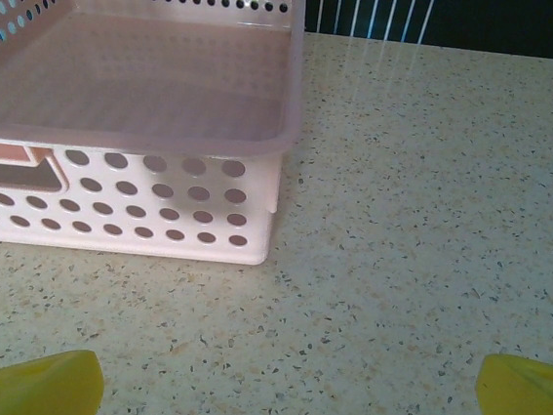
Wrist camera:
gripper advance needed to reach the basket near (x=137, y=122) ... 8.2 inches
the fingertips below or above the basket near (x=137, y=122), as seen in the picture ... below
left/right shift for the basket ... left: 4.3 inches
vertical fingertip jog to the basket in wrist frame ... up: 0.8 inches
